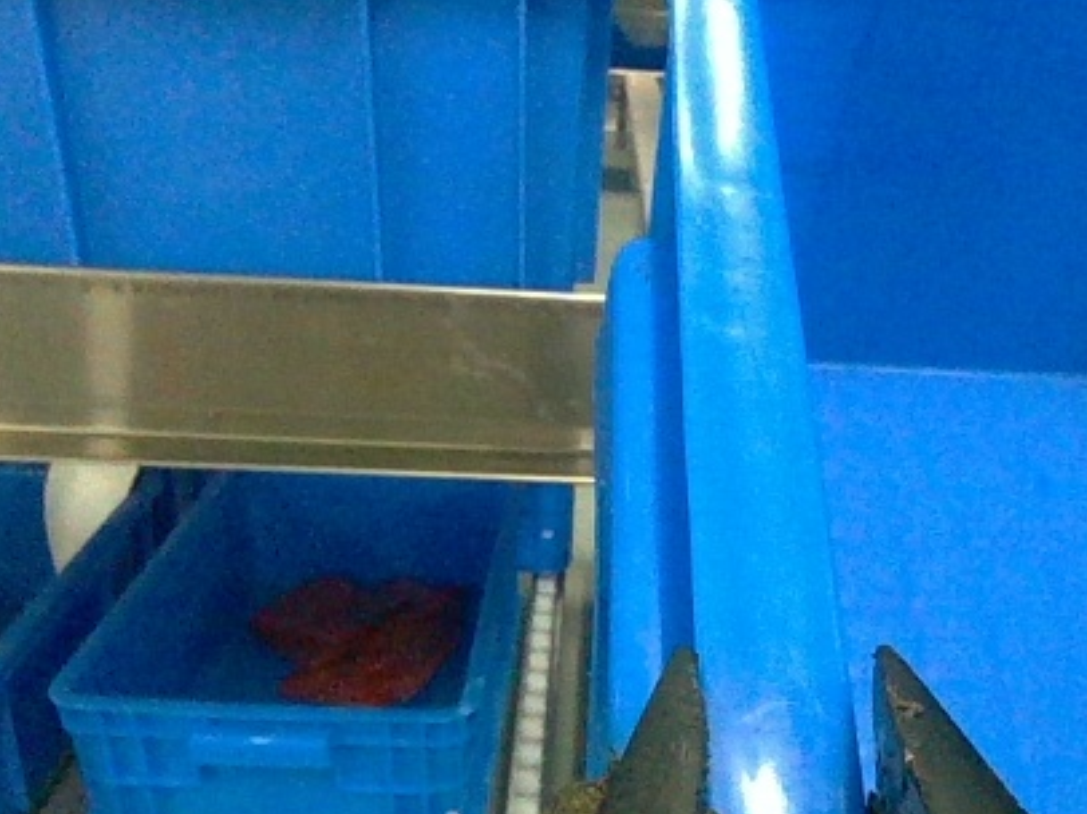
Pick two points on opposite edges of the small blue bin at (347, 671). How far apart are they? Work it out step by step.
Real size ≈ 33.5 cm
Edges: (74, 662), (513, 677)
Apparent size = √((513 − 74)² + (677 − 662)²) = 439 px
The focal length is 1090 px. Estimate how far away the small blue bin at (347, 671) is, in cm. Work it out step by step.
Distance from the camera = focal length × real size / apparent size = 1090 × 33.5 / 439 = 83.2 cm
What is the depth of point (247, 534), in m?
1.051
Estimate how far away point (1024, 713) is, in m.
0.277
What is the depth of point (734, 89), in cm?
16.5
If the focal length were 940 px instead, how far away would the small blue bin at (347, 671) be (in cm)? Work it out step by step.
Distance from the camera = focal length × real size / apparent size = 940 × 33.5 / 439 = 71.7 cm
